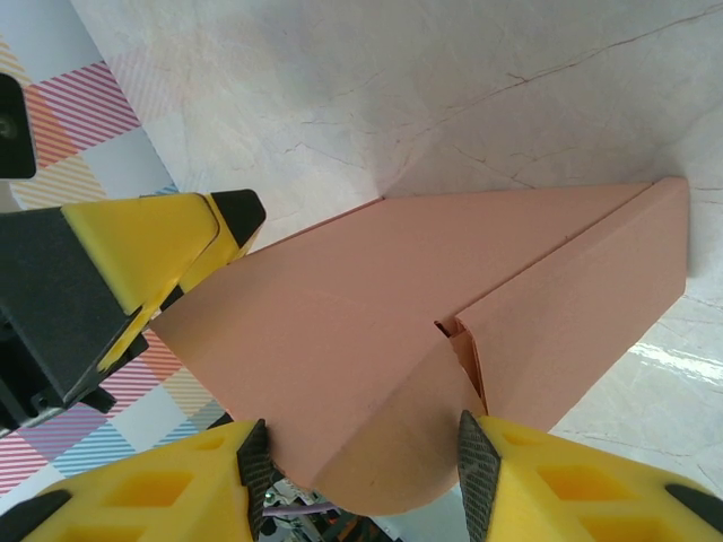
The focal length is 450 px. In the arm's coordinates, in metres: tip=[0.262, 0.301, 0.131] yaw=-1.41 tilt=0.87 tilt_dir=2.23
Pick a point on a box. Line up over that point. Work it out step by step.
Box: at (373, 316)
Where the gripper would land: (588, 222)
Gap right in the image: about -0.021 m
Gap up in the image: about 0.000 m
Image right, in the arm's axes = (cos(yaw), sin(yaw)) = (cos(-1.41), sin(-1.41)) = (0.160, -0.987)
Image up, in the arm's axes = (-sin(yaw), cos(yaw)) = (0.987, 0.160)
Move = gap right * image right + gap up * image up = -0.021 * (0.160, -0.987) + 0.000 * (0.987, 0.160) = (-0.003, 0.021) m
Goal = tip + move = (0.262, 0.301) + (-0.003, 0.021) = (0.259, 0.322) m
Distance to move = sqrt((-0.003)^2 + 0.021^2) = 0.021 m
Lined up before the move (within 0.02 m)? 0.021 >= 0.02, so no
